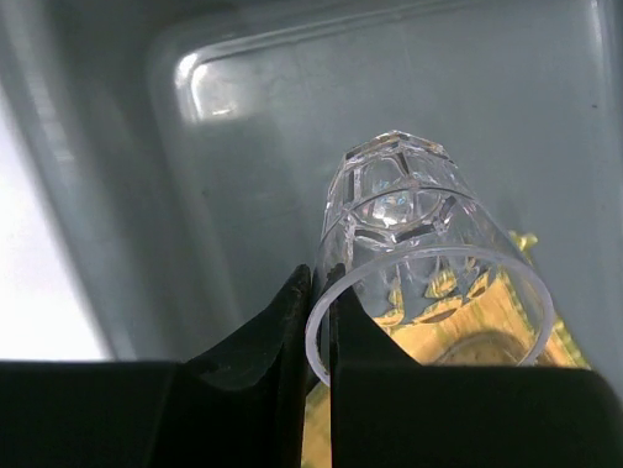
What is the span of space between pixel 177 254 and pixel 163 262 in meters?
0.041

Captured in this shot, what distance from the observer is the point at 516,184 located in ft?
1.087

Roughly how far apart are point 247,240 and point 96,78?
14.6 centimetres

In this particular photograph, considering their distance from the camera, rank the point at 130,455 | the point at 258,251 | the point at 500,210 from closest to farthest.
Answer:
the point at 130,455 → the point at 258,251 → the point at 500,210

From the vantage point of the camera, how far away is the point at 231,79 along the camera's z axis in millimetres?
282

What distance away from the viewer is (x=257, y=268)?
307 millimetres

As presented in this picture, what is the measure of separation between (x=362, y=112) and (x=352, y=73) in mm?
25

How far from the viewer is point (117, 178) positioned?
16.9 cm

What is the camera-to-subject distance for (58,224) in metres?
0.148

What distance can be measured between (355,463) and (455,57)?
1.041 feet

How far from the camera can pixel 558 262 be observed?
0.350 meters

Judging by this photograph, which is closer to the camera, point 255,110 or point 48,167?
point 48,167

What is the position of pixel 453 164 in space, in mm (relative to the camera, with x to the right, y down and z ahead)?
(91, -45, 305)

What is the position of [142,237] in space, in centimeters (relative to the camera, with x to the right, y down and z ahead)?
(-6.2, 0.1, 18.1)

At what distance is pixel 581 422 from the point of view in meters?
0.031

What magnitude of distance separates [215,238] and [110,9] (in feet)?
0.465

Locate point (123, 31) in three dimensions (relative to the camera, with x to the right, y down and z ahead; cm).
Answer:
(-8.4, -9.1, 21.9)

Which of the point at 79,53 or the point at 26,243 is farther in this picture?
the point at 26,243

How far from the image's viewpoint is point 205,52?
0.276m

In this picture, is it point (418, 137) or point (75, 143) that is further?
point (418, 137)

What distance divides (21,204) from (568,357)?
38.0 cm

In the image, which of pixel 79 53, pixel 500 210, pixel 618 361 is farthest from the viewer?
pixel 618 361

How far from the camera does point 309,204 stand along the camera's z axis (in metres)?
0.306
